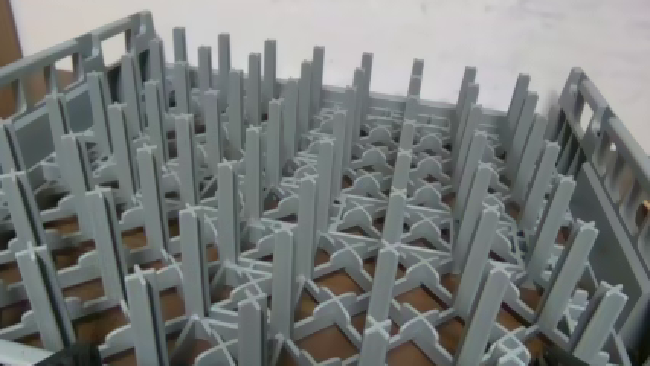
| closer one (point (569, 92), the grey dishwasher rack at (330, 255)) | grey dishwasher rack at (330, 255) |
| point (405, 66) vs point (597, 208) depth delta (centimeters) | 20.6 |
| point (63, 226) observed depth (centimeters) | 36.9 |
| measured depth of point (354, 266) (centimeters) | 34.6 |
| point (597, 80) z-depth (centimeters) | 54.8 |
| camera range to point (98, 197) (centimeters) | 26.4 |
